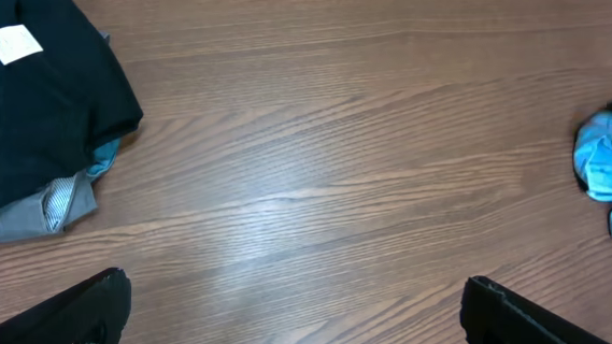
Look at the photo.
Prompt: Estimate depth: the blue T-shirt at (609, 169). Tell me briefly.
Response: 56.8 centimeters from the camera.

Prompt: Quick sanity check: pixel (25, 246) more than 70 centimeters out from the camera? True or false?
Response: False

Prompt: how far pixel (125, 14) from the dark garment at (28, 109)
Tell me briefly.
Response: roughly 23.5 centimeters

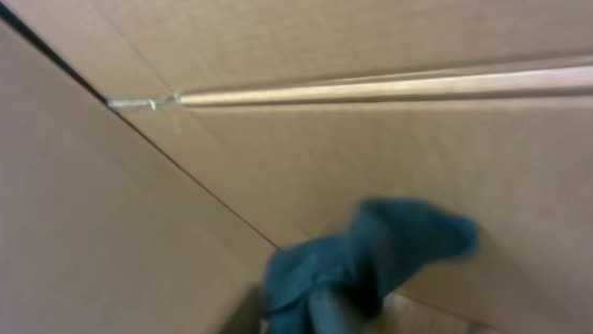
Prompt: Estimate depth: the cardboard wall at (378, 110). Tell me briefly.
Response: 20.3 centimeters from the camera.

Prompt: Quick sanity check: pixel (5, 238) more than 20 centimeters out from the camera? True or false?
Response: True

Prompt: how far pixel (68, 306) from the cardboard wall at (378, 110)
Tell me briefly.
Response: roughly 50.0 centimeters

